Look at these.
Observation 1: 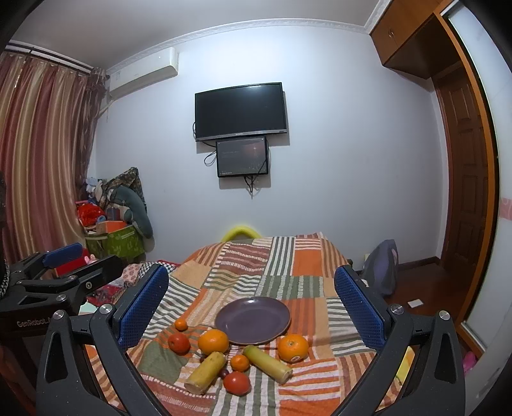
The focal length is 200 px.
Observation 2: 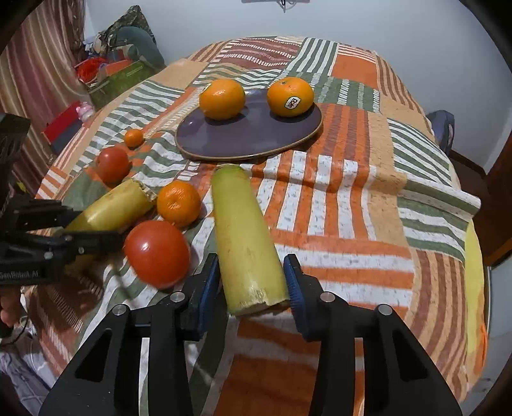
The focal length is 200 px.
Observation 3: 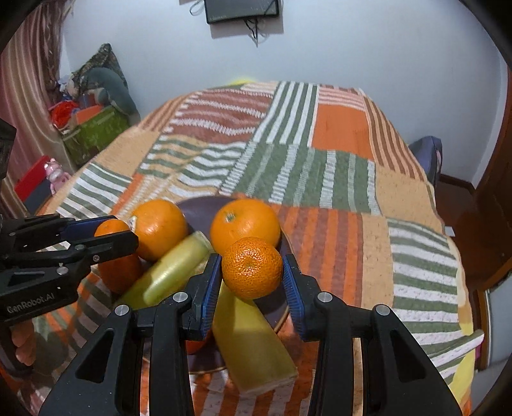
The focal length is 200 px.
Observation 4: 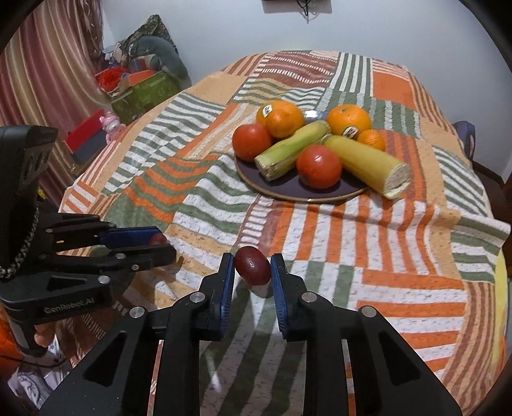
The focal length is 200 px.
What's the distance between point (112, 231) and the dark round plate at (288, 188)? Around 0.17 m.
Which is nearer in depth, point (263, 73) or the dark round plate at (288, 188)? Looks like the dark round plate at (288, 188).
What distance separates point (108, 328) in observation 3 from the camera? About 0.05 m.
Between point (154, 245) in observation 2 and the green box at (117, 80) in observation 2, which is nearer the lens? point (154, 245) in observation 2
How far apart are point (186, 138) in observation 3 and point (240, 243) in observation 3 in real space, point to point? Somewhere around 0.31 m.
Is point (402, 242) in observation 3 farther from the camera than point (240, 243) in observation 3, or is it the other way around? Point (402, 242) in observation 3, it's more distant.
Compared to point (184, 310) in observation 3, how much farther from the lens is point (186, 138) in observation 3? Looks like 0.28 m.
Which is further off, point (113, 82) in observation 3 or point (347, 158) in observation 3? Point (113, 82) in observation 3 is the more distant one.
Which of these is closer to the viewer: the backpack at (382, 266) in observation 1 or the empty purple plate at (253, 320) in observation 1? the empty purple plate
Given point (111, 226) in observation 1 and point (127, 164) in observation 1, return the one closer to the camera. point (111, 226) in observation 1
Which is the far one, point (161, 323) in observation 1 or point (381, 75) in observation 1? Point (381, 75) in observation 1 is further.
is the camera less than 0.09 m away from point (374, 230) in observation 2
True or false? False
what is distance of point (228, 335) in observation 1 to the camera The depth is 0.41 m.
